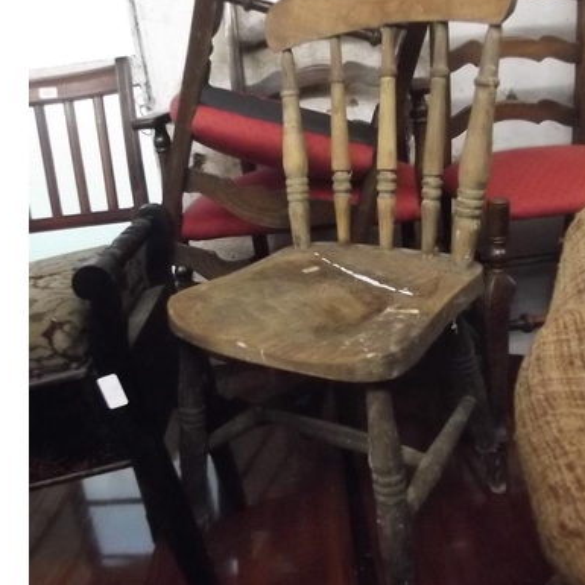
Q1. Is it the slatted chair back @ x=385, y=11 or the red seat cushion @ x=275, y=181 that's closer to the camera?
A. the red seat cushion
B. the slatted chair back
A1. B

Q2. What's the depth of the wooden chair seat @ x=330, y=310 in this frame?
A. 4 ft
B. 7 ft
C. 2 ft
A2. A

